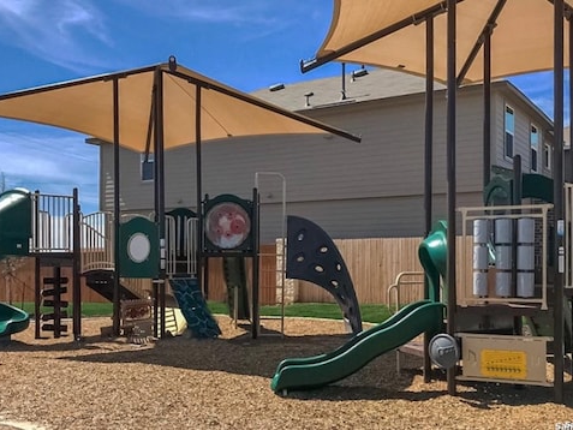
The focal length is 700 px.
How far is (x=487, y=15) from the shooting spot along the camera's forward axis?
9.02 m

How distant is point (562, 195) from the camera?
251 inches

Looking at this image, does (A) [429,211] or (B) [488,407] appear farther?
(A) [429,211]

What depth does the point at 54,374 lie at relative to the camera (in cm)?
859

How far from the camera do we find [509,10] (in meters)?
9.03

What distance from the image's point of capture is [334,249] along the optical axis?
1196 centimetres

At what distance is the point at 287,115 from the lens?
43.8ft

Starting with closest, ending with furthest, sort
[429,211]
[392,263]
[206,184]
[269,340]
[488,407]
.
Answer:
[488,407] < [429,211] < [269,340] < [392,263] < [206,184]

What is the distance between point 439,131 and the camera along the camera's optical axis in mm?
20807

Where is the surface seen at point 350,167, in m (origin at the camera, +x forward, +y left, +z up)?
(22.83, -2.07, 1.54)

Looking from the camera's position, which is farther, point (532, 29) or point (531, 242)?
point (532, 29)

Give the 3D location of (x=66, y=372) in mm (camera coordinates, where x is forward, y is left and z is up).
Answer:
(8657, 2648, -1906)

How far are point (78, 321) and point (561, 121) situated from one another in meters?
8.99

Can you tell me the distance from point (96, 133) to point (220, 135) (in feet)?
9.03

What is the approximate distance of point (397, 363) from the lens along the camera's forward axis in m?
8.48

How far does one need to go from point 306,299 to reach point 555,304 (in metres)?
15.6

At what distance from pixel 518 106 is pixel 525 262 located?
54.9 feet

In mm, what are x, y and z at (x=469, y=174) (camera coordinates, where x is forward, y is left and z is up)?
(20236, -5301, 1169)

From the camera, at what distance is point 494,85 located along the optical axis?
66.1 ft

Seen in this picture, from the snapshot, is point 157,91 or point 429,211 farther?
point 157,91

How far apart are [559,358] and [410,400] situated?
144 centimetres

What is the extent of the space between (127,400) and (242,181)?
59.9 ft

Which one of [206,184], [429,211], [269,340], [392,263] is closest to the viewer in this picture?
[429,211]
